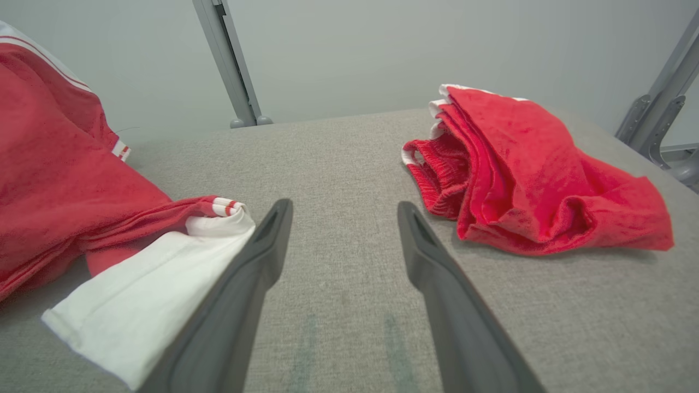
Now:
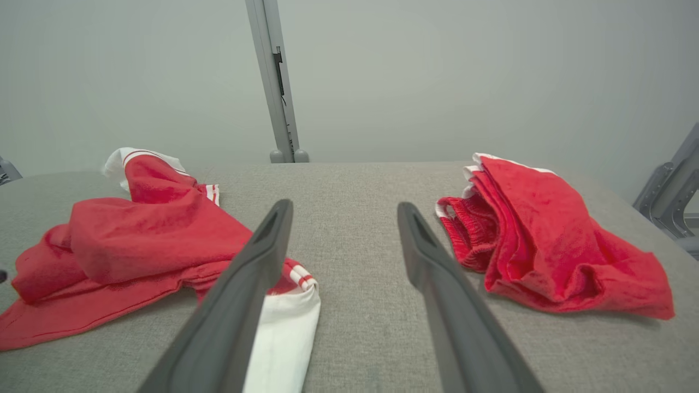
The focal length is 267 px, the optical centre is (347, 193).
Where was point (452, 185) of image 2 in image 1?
[421, 131]
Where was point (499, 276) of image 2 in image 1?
[473, 220]
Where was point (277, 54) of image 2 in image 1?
[219, 6]
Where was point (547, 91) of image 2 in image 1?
[521, 26]
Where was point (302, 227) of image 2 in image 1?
[250, 192]
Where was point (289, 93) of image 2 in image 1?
[240, 51]
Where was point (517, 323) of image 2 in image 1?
[498, 272]
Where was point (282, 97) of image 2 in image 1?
[233, 59]
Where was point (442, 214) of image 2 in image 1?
[409, 161]
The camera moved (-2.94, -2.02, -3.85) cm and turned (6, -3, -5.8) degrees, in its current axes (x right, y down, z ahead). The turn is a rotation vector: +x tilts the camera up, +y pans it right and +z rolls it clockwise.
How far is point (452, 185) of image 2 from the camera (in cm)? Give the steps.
In image 1: (421, 131)
Lens distortion: small
With the camera's turn undone = (421, 131) rotated by (-6, 3, 5.8) degrees = (439, 167)
Shift in y = 167 - 185 = -18 px
Pixels from centre = 167 - 193 = -26 px
Depth = (focal length * move down - pixels from centre * move ahead) / shift = (267 * (-2.02) - (-26) * (-3.85)) / (-18) = (-539.34 - 100.1) / (-18) = -639.44 / (-18) = 35.5 cm
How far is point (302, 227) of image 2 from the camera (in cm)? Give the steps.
In image 1: (250, 192)
Lens distortion: small
With the camera's turn undone = (250, 192) rotated by (-6, 3, 5.8) degrees = (264, 211)
Shift in x = 264 - 302 = -38 px
Pixels from centre = 264 - 347 = -83 px
Depth = (focal length * move right - pixels from centre * move ahead) / shift = (267 * (-2.94) - (-83) * (-3.85)) / (-38) = (-784.98 - 319.55) / (-38) = -1104.53 / (-38) = 29.1 cm
